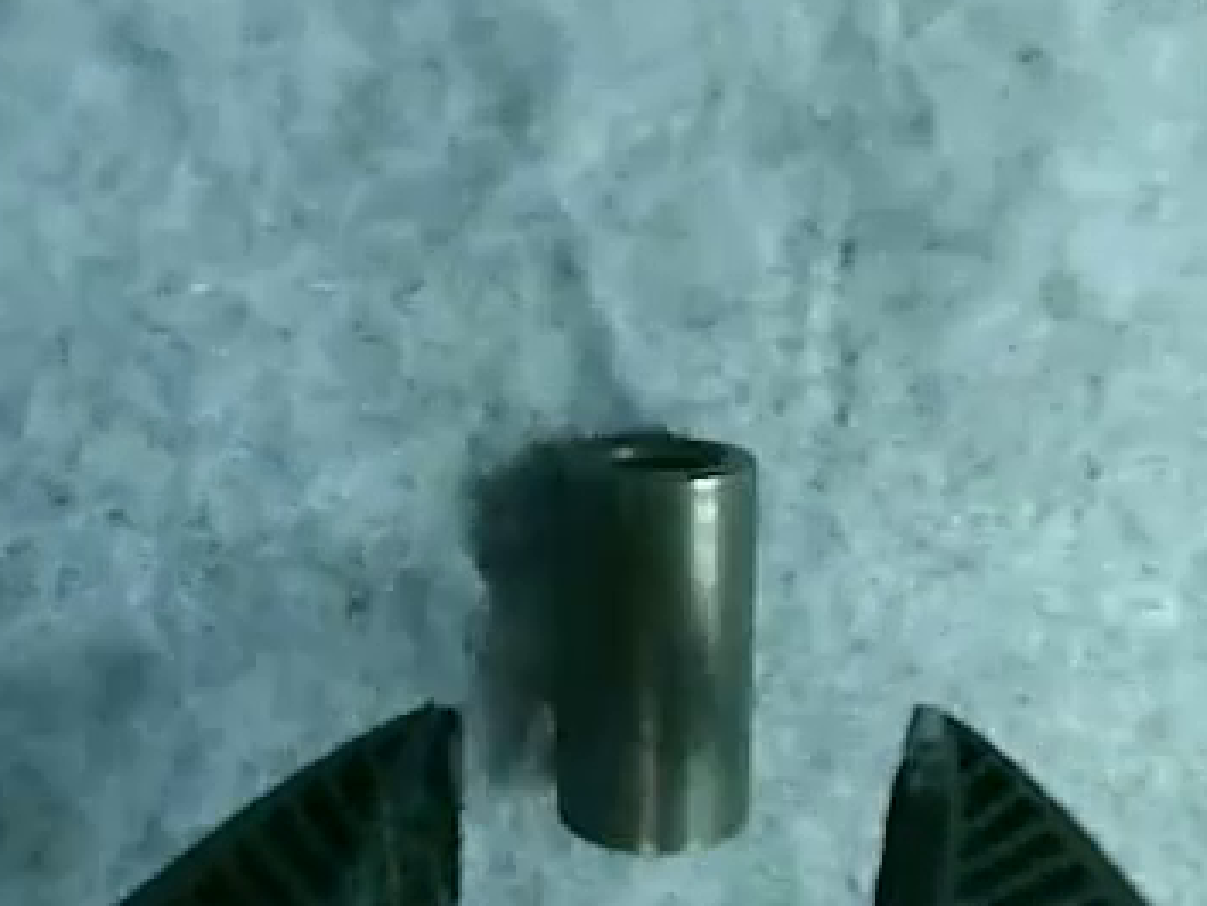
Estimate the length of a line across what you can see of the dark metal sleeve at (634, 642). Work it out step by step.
True size ≈ 1.7 cm
Opposite edges: (556, 641), (751, 644)
Size in the image = √((751 − 556)² + (644 − 641)²) = 195 px
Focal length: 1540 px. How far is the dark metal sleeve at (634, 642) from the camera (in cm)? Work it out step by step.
Distance = focal length × true size / size in the image = 1540 × 1.7 / 195 = 13.4 cm
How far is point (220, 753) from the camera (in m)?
0.137
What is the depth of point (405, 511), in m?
0.138
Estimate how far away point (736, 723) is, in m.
0.138
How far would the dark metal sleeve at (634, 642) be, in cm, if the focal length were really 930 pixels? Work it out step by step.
Distance = focal length × true size / size in the image = 930 × 1.7 / 195 = 8.1 cm
